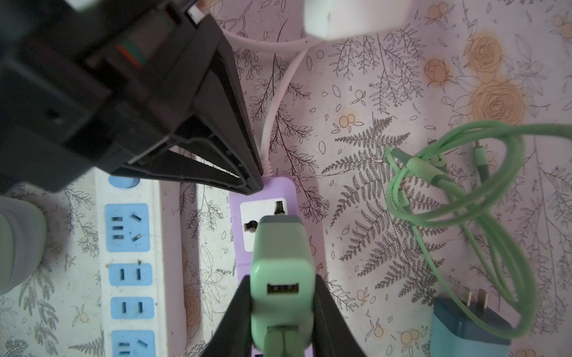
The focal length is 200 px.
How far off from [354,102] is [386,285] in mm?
149

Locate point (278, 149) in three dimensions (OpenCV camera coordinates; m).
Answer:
(-0.003, -0.019, 0.172)

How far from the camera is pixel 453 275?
0.558 feet

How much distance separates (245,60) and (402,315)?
0.24 meters

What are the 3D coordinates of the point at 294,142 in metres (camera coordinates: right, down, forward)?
(0.010, -0.025, 0.171)

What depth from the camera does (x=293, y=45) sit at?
0.16 metres

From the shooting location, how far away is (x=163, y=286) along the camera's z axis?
0.15 metres

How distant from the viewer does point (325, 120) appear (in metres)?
0.17

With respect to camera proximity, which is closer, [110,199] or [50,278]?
[110,199]

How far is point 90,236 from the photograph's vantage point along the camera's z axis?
7.12 inches

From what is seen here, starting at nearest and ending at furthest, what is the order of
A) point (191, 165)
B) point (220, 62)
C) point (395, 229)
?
1. point (220, 62)
2. point (191, 165)
3. point (395, 229)

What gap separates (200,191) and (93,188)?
0.10 metres

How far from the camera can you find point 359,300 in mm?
173

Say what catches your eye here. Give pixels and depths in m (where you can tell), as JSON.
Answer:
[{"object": "plug", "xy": [281, 256], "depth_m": 0.078}, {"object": "white socket", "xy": [263, 213]}]

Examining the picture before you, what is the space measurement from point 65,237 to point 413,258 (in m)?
0.31

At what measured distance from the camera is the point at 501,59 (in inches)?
6.41

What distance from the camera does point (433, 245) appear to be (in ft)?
0.56

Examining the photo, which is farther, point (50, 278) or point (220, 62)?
point (50, 278)
